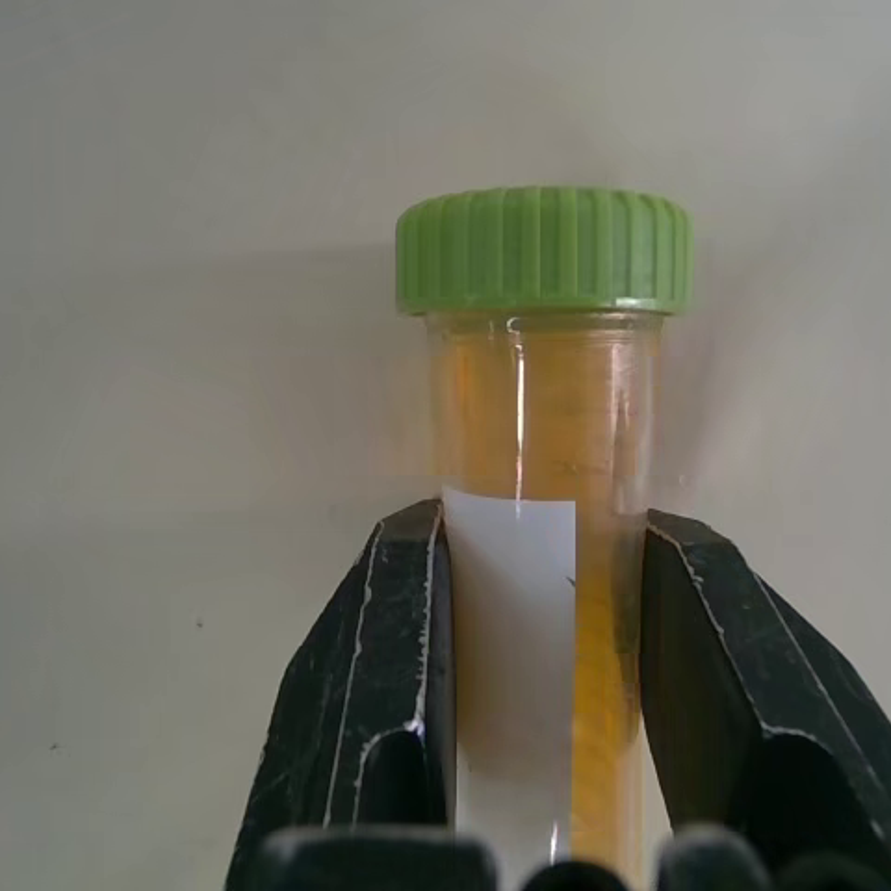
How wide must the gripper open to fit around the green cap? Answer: 0.5 inches.
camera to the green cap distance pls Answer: 2.9 inches.
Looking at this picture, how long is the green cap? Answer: 1.3 inches.
